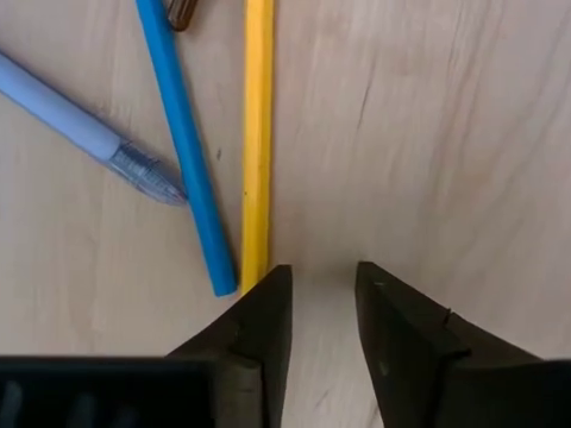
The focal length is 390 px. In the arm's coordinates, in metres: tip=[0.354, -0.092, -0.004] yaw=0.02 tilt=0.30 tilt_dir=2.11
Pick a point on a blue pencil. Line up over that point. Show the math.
Blue pencil: at (199, 189)
Spot straight below the gripper: (316, 284)
Error right in the image: about -0.032 m
Error up in the image: about 0.028 m
Image right, in the arm's axes = (cos(yaw), sin(yaw)) = (cos(0.02), sin(0.02)) = (1.000, 0.020)
Image up, in the arm's axes = (-sin(yaw), cos(yaw)) = (-0.020, 1.000)
Move = error right * image right + error up * image up = -0.032 * (1.000, 0.020) + 0.028 * (-0.020, 1.000) = (-0.033, 0.027) m
Goal = tip + move = (0.354, -0.092) + (-0.033, 0.027) = (0.321, -0.065) m
Length of the move = sqrt((-0.033)^2 + 0.027^2) = 0.043 m
Already lined up (within 0.02 m)? 0.043 >= 0.02, so no
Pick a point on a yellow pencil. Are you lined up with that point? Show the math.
Yellow pencil: at (251, 226)
Spot straight below the gripper: (316, 284)
Error right in the image: about -0.018 m
Error up in the image: about 0.017 m
Image right, in the arm's axes = (cos(yaw), sin(yaw)) = (cos(0.02), sin(0.02)) = (1.000, 0.020)
Image up, in the arm's axes = (-sin(yaw), cos(yaw)) = (-0.020, 1.000)
Move = error right * image right + error up * image up = -0.018 * (1.000, 0.020) + 0.017 * (-0.020, 1.000) = (-0.018, 0.017) m
Goal = tip + move = (0.354, -0.092) + (-0.018, 0.017) = (0.336, -0.075) m
Length of the move = sqrt((-0.018)^2 + 0.017^2) = 0.025 m
Lined up (within 0.02 m)? 0.025 >= 0.02, so no
